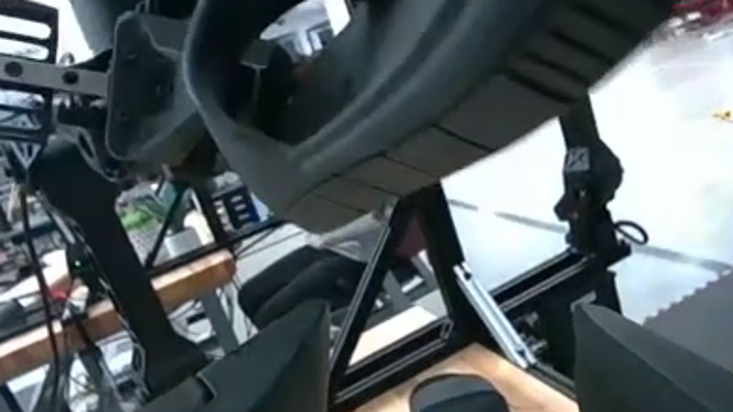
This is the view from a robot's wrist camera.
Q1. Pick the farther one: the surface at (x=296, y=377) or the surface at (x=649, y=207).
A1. I'd go with the surface at (x=649, y=207).

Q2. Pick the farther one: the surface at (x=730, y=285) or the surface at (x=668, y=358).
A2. I'd go with the surface at (x=730, y=285).

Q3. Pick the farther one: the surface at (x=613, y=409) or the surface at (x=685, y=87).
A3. I'd go with the surface at (x=685, y=87).

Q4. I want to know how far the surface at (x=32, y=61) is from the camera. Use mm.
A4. Its depth is about 250 mm.

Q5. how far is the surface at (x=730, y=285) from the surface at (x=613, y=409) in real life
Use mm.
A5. That's roughly 2519 mm.

